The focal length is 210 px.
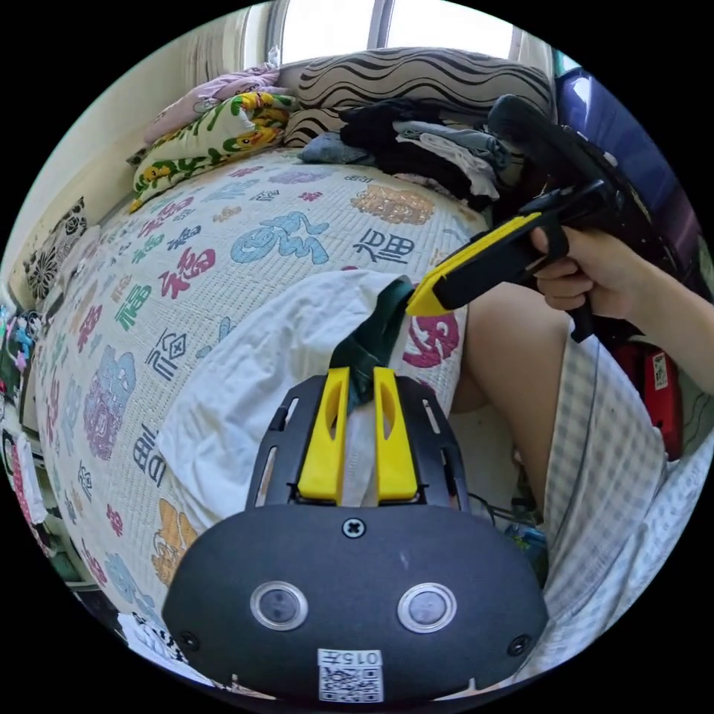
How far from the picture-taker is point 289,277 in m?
0.27

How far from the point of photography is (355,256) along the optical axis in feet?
0.95

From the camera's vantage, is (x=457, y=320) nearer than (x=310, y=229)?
Yes

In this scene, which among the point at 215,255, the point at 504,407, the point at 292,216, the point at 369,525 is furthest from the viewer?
the point at 292,216

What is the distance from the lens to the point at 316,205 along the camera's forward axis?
0.35m

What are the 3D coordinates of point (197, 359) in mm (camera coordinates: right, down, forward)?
(-202, -4, 211)

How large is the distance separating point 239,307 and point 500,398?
1.172ft

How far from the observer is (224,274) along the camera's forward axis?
0.27 meters

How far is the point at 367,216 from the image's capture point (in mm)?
339

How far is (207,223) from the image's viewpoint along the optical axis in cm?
33.0

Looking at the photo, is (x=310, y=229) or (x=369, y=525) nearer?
(x=369, y=525)

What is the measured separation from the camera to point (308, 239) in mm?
303

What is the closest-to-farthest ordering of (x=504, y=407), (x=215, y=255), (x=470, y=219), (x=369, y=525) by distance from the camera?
(x=369, y=525) → (x=504, y=407) → (x=215, y=255) → (x=470, y=219)

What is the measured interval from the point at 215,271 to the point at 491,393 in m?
0.45

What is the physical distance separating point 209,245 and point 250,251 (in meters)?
0.11

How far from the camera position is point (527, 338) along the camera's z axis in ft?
0.62

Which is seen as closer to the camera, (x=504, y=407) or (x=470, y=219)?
(x=504, y=407)

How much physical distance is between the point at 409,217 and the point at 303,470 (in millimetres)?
448

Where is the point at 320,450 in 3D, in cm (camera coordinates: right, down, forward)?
(-1.5, 3.3, 7.3)

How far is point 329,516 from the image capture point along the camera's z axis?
0.157ft

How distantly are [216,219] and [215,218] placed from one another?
0.01 m

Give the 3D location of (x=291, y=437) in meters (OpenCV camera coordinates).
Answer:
(-0.028, 0.030, 0.077)

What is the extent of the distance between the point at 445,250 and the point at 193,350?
414mm
